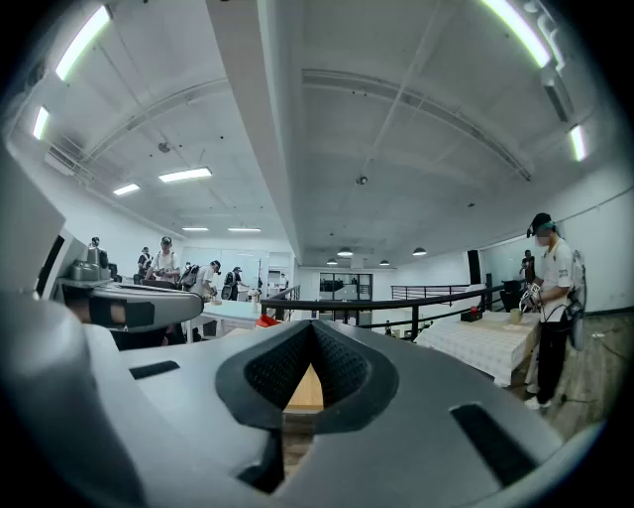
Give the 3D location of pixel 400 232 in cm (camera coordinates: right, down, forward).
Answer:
(338.0, -61.6, 535.4)

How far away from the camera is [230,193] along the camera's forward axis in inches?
152.08

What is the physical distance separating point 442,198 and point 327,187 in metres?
3.29

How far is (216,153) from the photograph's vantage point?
2.53 metres

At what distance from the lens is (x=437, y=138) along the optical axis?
73.17 inches

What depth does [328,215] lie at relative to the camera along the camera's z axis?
4752 millimetres

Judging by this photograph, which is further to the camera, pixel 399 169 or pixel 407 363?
pixel 399 169

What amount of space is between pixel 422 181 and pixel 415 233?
2917mm

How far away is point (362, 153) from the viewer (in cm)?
252.4

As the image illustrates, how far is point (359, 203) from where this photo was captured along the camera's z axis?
13.347 feet

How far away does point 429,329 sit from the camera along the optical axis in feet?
3.58

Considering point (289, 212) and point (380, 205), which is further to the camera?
point (380, 205)

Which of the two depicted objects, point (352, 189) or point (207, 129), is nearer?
point (207, 129)

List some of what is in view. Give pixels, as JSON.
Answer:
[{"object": "table", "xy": [305, 388]}]

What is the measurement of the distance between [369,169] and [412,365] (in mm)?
3505

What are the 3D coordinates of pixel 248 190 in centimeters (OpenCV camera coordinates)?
(-180.5, -160.5, 378.0)

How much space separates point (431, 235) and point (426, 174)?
3.20 meters

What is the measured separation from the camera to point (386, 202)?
3.90 m
